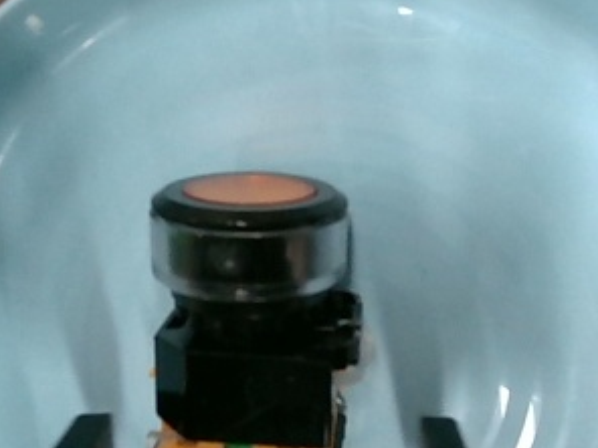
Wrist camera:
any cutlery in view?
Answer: no, none
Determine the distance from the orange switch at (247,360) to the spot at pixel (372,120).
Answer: approximately 2.0 inches
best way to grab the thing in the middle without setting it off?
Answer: grip it by the sides, don't press the top
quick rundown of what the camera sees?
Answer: A black push button with an orange top and a shiny metallic collar stands upright in front of a smooth, glossy pale blue surface, with two dark gripper tips at the bottom edge.
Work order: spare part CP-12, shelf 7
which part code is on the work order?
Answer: CP-12
